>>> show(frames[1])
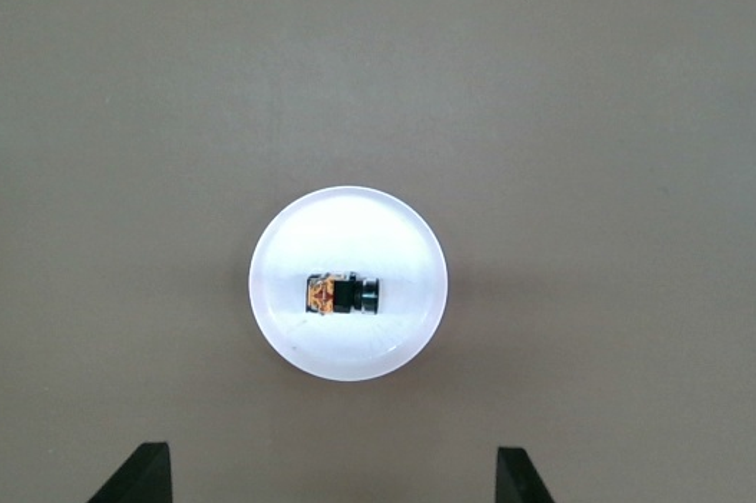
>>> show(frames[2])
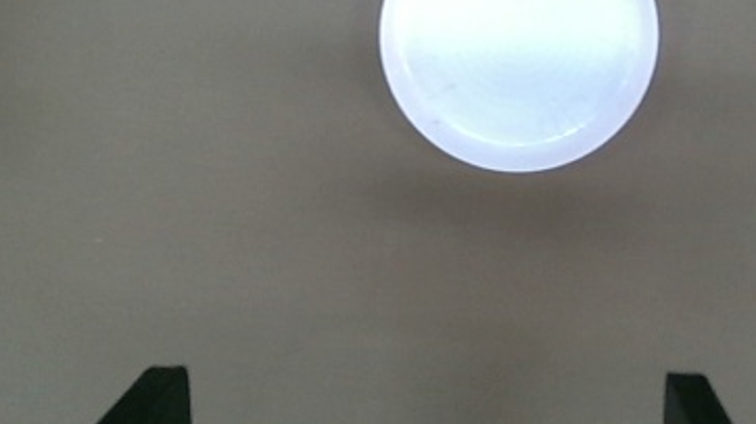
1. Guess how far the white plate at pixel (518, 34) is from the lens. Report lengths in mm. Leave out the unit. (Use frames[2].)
553
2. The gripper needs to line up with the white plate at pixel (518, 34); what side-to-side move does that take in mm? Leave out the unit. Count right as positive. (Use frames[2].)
+36
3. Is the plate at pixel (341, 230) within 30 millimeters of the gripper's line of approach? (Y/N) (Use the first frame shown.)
N
